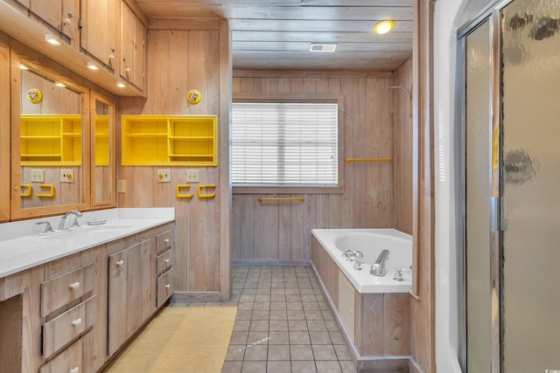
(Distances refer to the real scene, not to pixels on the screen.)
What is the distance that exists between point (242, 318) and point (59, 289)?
137 cm

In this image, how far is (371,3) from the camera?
2.20 m

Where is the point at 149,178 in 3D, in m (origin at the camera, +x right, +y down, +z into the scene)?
(-1.22, -0.07, 2.50)

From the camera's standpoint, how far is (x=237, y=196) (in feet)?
11.6

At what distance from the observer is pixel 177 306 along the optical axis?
2406 mm

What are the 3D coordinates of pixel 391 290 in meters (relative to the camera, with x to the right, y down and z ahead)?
(0.65, 0.61, 1.57)

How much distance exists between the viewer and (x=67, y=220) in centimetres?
177

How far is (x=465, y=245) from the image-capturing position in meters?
1.18

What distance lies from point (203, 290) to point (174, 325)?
445 mm

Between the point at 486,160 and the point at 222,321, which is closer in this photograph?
the point at 486,160

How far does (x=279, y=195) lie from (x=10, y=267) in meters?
2.76

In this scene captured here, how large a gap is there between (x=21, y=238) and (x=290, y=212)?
2.57 meters

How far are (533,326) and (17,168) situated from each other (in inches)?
96.8

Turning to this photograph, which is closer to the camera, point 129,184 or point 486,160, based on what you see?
point 486,160

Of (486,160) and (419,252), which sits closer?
(486,160)

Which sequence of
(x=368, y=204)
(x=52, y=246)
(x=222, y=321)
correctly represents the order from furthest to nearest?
(x=368, y=204)
(x=222, y=321)
(x=52, y=246)

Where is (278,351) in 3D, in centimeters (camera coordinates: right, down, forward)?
(-1, 108, 175)

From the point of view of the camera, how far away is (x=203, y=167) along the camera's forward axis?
8.25 feet

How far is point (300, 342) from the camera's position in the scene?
1.85 meters

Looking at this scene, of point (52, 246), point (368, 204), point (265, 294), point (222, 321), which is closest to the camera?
point (52, 246)

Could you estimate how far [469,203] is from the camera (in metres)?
1.16

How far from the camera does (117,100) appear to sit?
2467 millimetres

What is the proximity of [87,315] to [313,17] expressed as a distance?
2706 mm
